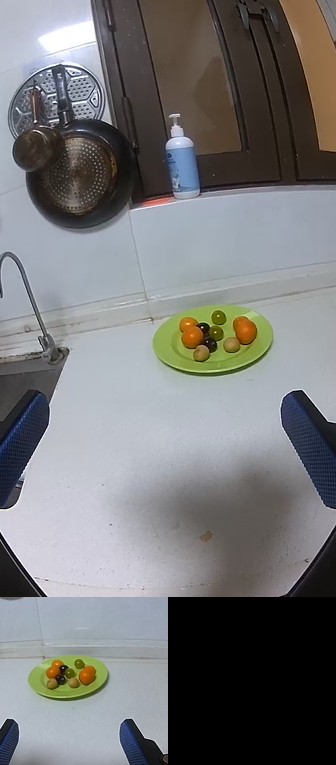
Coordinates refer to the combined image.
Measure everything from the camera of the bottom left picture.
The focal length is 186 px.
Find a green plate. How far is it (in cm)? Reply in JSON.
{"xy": [96, 685], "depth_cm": 44.8}
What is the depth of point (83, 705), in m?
0.417
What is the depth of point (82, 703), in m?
0.424
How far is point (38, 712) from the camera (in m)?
0.409
